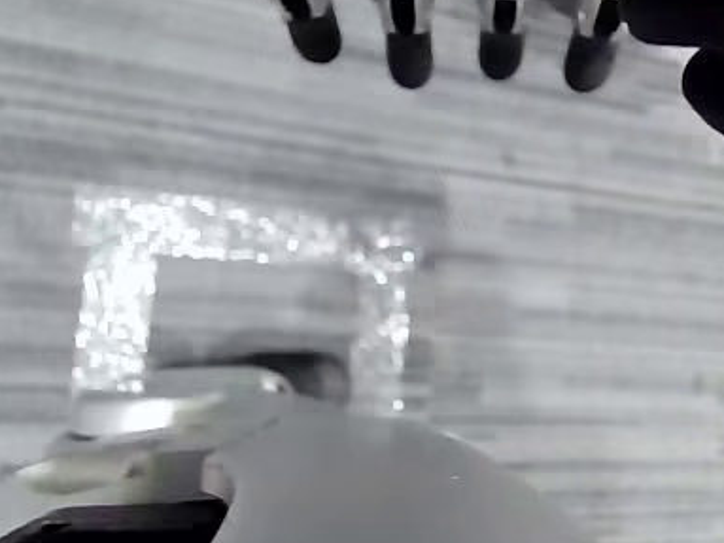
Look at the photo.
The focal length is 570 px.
Query: Could you estimate how far the point at [108, 330] is from the camera (inches)? Digits only.
Result: 22.9
Query: Give the depth of the point at [367, 403] relative to the camera. Measure in inches. Digits only.
Result: 24.1
Query: Depth estimate for the point at [259, 517], please. Measure in inches. Digits only.
Result: 4.8
Query: If I'm looking through this camera, how far away is the point at [626, 218] (inches)? Digits only.
Result: 25.8
Query: From this vantage point, how far off is the point at [293, 91] (inches)? Digits only.
Result: 23.7
